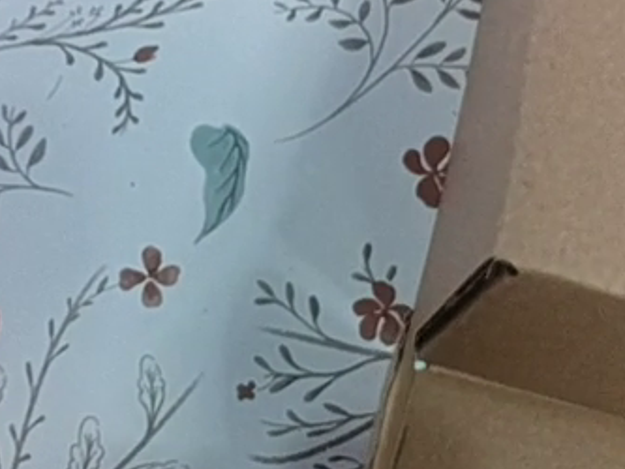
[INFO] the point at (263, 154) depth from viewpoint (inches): 6
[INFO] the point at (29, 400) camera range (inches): 5
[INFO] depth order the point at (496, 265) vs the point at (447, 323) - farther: point at (447, 323)
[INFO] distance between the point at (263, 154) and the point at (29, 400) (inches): 3
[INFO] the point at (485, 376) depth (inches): 5
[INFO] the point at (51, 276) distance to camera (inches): 5
